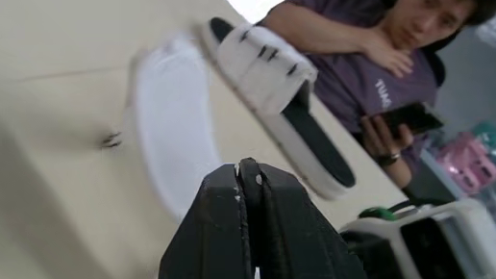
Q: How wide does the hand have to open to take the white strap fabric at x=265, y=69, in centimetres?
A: about 10.4 centimetres
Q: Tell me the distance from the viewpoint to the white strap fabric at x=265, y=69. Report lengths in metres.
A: about 0.422 metres
